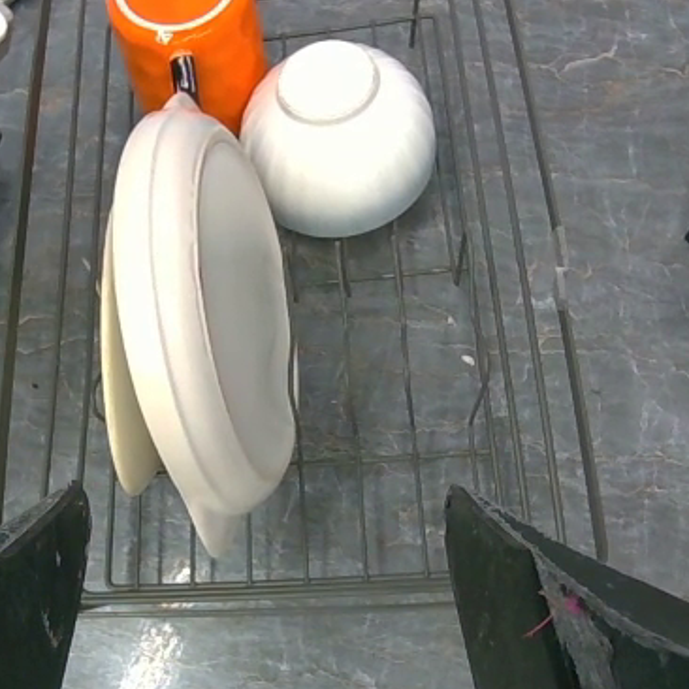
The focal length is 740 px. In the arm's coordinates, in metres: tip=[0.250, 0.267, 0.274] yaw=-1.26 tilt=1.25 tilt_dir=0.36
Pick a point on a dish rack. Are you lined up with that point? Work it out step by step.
Dish rack: at (298, 593)
Where the gripper would land, going straight down: (345, 622)
Gap right in the picture ≈ -0.024 m
Gap up in the picture ≈ 0.015 m
Picture right, in the arm's axes = (cos(yaw), sin(yaw)) = (cos(-1.26), sin(-1.26)) = (0.306, -0.952)
Picture up, in the arm's axes = (-sin(yaw), cos(yaw)) = (0.952, 0.306)
Move = gap right * picture right + gap up * picture up = -0.024 * (0.306, -0.952) + 0.015 * (0.952, 0.306) = (0.007, 0.027) m
Target = tip + move = (0.250, 0.267) + (0.007, 0.027) = (0.257, 0.294) m
Distance to move = sqrt(0.007^2 + 0.027^2) = 0.028 m
Lined up (within 0.02 m)? 0.028 >= 0.02, so no
